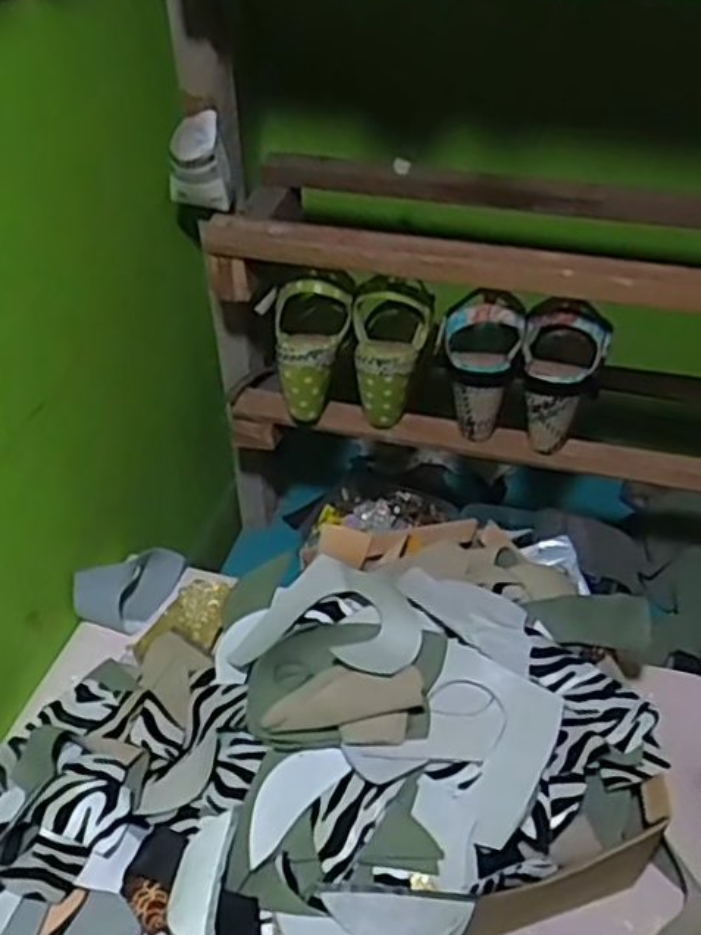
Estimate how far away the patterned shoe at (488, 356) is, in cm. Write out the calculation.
Opposite edges: (500, 290), (469, 441)
Actual size across the view ≈ 15.5 cm
Size in the image = sqrt((500 - 469)^2 + (441 - 290)^2) = 154 px
Focal length ≈ 870 px
Distance from the camera = focal length * actual size / size in the image = 870 * 15.5 / 154 = 87.6 cm
